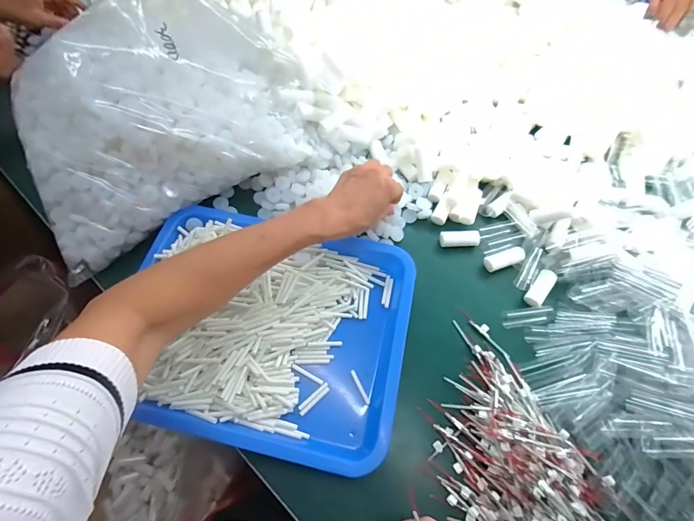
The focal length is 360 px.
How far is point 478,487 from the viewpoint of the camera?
0.364 meters

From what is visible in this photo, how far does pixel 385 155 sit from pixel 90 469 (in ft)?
1.568

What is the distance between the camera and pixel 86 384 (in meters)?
0.230

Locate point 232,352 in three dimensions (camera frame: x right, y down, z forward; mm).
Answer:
(-126, 102, 401)

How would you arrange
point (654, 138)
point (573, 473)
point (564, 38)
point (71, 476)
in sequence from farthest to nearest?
point (564, 38), point (654, 138), point (573, 473), point (71, 476)

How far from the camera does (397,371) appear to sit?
1.296ft

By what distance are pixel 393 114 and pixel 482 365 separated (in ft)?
1.267

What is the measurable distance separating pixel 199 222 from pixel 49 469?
34.6 cm

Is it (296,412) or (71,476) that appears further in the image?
(296,412)

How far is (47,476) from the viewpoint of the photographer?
7.44 inches

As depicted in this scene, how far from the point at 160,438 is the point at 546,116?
103.5 cm

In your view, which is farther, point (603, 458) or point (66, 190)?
point (66, 190)

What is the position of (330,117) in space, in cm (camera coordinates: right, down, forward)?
(-2.4, -20.6, 52.4)

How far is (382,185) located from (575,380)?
0.304m

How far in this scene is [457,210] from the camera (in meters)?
0.512

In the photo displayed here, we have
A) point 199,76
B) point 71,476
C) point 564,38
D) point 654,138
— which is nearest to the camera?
point 71,476

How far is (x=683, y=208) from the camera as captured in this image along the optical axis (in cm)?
48.9

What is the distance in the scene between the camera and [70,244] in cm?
44.3

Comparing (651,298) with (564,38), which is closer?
(651,298)

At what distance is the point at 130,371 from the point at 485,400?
1.135 feet

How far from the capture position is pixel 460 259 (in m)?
0.507

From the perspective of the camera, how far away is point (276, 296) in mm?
440

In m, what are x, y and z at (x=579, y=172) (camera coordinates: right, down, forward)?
(0.351, -0.133, 0.549)
